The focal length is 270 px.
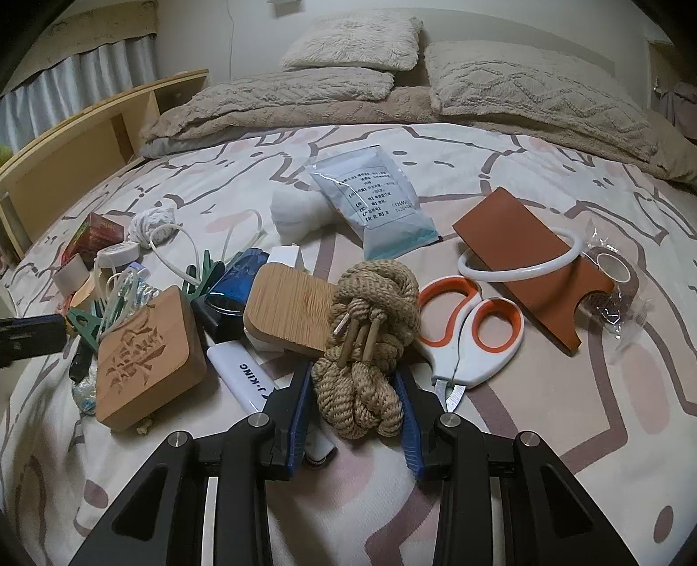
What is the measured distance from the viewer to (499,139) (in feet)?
1.223

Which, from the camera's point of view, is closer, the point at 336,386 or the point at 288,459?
the point at 288,459

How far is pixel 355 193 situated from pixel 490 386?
0.477 ft

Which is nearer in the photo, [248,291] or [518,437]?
[518,437]

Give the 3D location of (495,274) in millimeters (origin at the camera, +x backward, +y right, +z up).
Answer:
(-124, 74, 5)

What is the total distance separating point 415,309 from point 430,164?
0.840 ft

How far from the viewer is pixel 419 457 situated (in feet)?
0.213

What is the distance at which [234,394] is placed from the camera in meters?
0.106

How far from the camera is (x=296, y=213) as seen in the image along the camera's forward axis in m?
0.191

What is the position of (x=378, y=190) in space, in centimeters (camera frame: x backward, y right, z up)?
(-18.4, 2.1, 6.5)

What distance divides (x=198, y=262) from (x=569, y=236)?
0.258 metres

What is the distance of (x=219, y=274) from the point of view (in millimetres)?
155

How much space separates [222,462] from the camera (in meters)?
0.056

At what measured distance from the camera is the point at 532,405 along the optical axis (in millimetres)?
91

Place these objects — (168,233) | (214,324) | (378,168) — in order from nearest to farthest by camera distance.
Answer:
(214,324) → (378,168) → (168,233)

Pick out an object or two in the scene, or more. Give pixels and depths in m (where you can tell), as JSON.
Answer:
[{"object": "bed", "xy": [549, 415], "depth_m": 0.084}, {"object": "white ring", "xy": [523, 265]}, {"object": "pillows", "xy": [519, 84]}]

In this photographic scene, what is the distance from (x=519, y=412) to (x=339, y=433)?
0.250 feet

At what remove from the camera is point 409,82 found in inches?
23.52
